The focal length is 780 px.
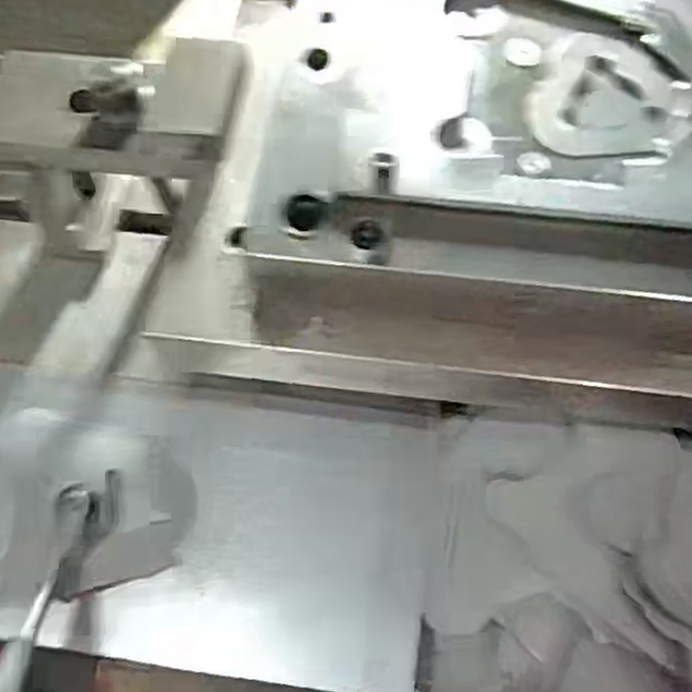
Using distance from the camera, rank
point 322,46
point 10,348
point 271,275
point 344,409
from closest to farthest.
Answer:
point 271,275
point 322,46
point 344,409
point 10,348

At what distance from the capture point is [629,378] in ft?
1.535

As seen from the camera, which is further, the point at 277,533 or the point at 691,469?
the point at 277,533

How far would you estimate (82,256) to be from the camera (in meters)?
0.642

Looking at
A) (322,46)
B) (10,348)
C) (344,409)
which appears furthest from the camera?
(10,348)

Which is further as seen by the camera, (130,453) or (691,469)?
(130,453)

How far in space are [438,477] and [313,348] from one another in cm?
13.6

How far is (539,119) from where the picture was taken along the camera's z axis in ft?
1.502

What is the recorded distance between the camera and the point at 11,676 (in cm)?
44.6

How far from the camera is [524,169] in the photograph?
438 millimetres

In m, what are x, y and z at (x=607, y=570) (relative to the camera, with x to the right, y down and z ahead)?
(0.155, 0.133, 0.457)

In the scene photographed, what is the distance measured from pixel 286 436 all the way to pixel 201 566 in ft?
0.369

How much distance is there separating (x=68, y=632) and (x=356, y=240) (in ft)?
1.133

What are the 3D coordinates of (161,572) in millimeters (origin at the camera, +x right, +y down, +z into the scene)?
(-132, 162, 552)

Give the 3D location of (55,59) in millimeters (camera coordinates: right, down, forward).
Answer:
(-208, -204, 567)

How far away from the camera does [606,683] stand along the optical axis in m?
0.456

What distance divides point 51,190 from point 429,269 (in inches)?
12.91

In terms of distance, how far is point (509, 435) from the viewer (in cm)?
50.4

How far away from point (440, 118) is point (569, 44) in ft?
0.322

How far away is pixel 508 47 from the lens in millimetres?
477

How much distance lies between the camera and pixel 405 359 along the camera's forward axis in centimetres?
47.1

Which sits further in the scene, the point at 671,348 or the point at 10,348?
the point at 10,348

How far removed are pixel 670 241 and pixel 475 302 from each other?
4.30 inches
